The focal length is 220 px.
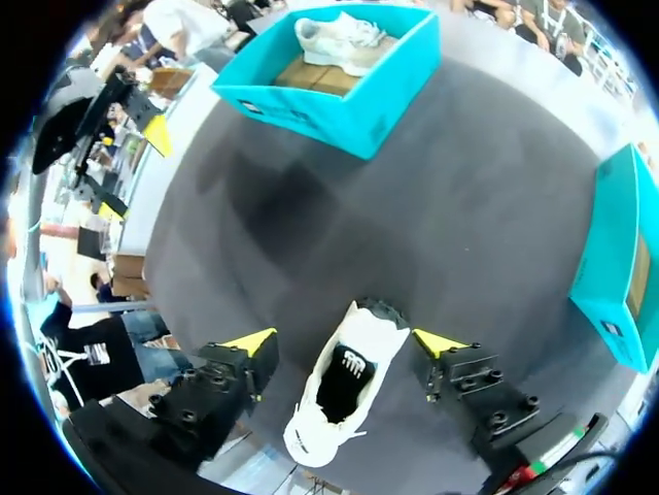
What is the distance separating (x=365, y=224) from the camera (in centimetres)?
31.6

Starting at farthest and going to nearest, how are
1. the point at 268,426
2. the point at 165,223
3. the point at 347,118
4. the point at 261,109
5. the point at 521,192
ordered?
the point at 165,223
the point at 268,426
the point at 261,109
the point at 521,192
the point at 347,118

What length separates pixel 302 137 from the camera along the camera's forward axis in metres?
0.36

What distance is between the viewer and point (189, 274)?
0.44m

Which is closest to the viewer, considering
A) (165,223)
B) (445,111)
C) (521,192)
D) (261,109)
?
(521,192)

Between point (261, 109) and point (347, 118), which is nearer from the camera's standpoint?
point (347, 118)

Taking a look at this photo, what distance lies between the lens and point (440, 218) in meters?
0.28

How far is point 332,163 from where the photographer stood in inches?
13.35

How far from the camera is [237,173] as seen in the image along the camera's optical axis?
15.96 inches

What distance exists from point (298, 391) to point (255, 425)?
20.2 cm

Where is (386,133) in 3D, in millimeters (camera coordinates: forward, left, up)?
(306, -68, 193)

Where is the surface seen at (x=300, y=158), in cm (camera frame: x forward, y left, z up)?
(35.9, 8.0, 17.2)

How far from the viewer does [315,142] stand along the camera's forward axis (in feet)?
1.15

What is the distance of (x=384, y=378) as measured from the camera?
29.2 cm

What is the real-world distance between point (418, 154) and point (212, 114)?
623 millimetres

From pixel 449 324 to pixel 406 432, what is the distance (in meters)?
0.22

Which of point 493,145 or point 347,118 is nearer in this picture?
point 347,118

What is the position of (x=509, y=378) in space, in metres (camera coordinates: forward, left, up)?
(0.230, -0.267, -0.203)

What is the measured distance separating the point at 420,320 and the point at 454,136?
29.1cm

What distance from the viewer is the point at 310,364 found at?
32.9cm

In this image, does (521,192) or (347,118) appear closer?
(347,118)

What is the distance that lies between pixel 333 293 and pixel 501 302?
25.7cm

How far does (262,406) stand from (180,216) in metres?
0.53
